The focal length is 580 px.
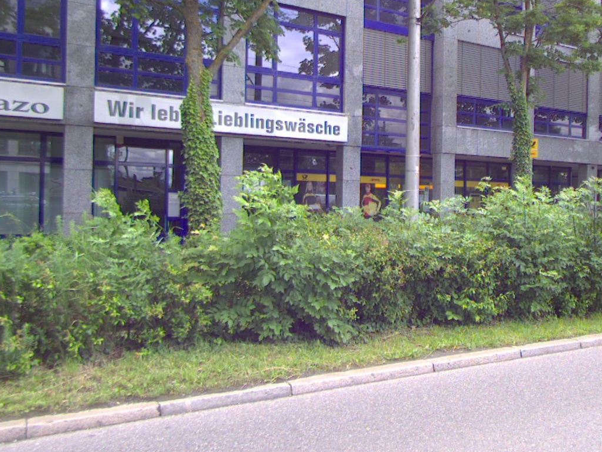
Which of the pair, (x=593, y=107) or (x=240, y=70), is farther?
(x=593, y=107)

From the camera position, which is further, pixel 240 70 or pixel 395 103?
pixel 395 103

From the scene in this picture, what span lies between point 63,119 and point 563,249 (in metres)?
11.3

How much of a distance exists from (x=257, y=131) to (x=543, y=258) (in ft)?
33.3

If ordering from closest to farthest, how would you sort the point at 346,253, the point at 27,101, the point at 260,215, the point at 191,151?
the point at 260,215
the point at 346,253
the point at 191,151
the point at 27,101

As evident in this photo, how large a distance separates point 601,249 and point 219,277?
5.29 m

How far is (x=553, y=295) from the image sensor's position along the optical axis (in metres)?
7.53

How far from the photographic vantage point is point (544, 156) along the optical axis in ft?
70.3

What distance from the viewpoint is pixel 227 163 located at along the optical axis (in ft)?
50.9

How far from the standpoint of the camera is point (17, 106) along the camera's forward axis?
43.1ft

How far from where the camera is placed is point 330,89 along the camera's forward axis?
16986 mm

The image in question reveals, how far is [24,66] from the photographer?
44.0ft

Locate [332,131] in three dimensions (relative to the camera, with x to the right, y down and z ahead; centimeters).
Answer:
(93, -264, 1664)

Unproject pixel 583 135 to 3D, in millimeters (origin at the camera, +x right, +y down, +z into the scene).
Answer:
(11192, -3429, 21876)

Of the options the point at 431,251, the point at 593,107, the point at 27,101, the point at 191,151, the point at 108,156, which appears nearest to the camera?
the point at 431,251

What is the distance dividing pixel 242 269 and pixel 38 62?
10.2 meters

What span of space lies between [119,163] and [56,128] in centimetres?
183

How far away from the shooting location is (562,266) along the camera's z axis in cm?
739

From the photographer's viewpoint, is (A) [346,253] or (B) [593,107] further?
(B) [593,107]

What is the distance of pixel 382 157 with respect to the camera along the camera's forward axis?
20801 millimetres

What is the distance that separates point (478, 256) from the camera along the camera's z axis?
6.80 metres

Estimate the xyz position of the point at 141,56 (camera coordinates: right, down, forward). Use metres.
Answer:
(-3.93, -4.04, 14.51)

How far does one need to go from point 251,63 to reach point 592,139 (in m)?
14.5
